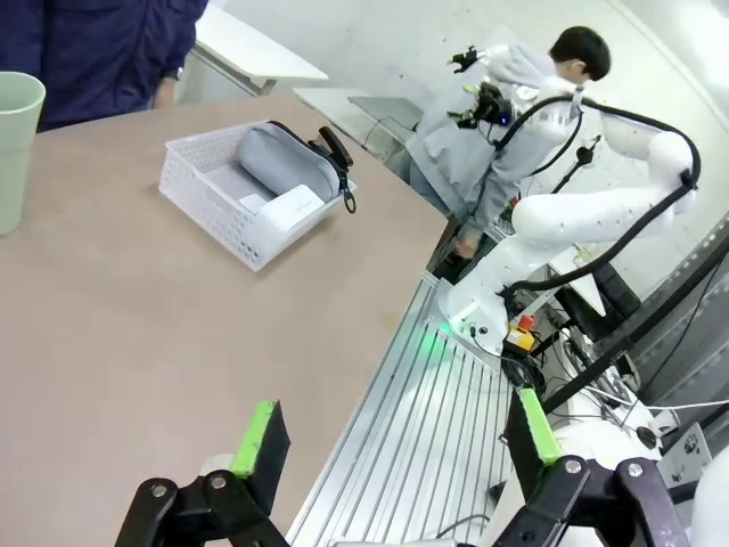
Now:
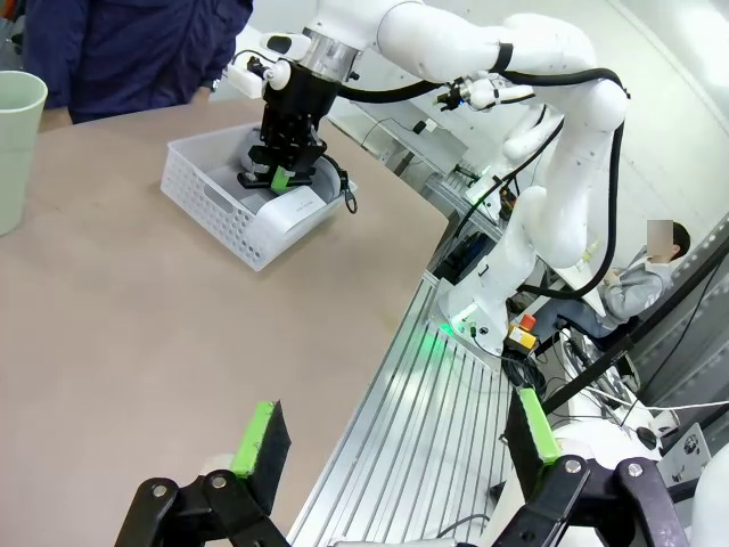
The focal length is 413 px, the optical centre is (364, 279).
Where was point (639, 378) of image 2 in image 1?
[639, 378]
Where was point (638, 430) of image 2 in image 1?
[638, 429]
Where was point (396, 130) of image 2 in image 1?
[396, 129]
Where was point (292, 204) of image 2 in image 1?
[290, 204]
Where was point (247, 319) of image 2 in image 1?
[247, 319]
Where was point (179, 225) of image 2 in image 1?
[178, 225]
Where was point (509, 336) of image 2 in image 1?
[508, 336]
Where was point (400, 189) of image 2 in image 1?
[399, 188]
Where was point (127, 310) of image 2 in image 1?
[126, 310]
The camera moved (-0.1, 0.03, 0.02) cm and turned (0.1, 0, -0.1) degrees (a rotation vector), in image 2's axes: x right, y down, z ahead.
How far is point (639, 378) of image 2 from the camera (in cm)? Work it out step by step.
Same point in image 1: (639, 378)
Lens distortion: too large to triangulate
Depth by eye ~ 262.0 cm
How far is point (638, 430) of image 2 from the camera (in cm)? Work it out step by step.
Same point in image 1: (638, 429)
Lens distortion: too large to triangulate
Depth by eye ~ 96.5 cm
